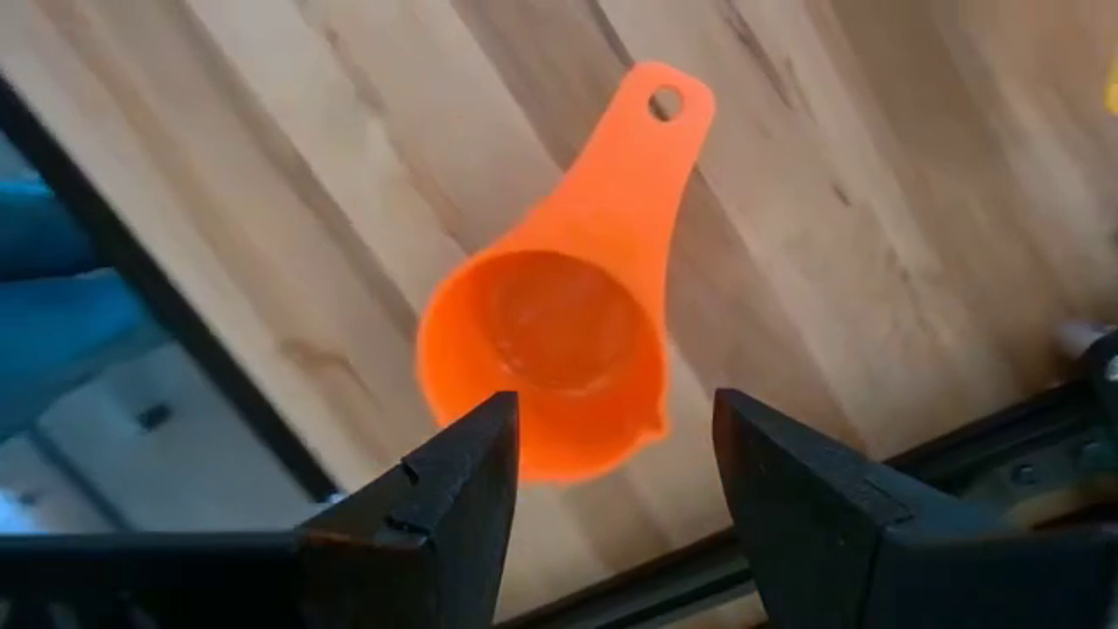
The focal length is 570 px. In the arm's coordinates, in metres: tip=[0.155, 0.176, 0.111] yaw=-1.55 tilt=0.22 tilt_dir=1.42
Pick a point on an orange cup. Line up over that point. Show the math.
Orange cup: at (551, 359)
Spot straight below the gripper: (653, 304)
Error right in the image ≈ -0.041 m
Error up in the image ≈ -0.035 m
Image right, in the arm's axes = (cos(yaw), sin(yaw)) = (cos(-1.55), sin(-1.55)) = (0.021, -1.000)
Image up, in the arm's axes = (-sin(yaw), cos(yaw)) = (1.000, 0.021)
Move = error right × image right + error up × image up = -0.041 × (0.021, -1.000) + (-0.035) × (1.000, 0.021) = (-0.036, 0.040) m
Target = tip + move = (0.155, 0.176) + (-0.036, 0.040) = (0.119, 0.216) m
Length of the move = √((-0.036)² + 0.040²) = 0.054 m
Lined up already (within 0.02 m)? 0.054 ≥ 0.02, so no
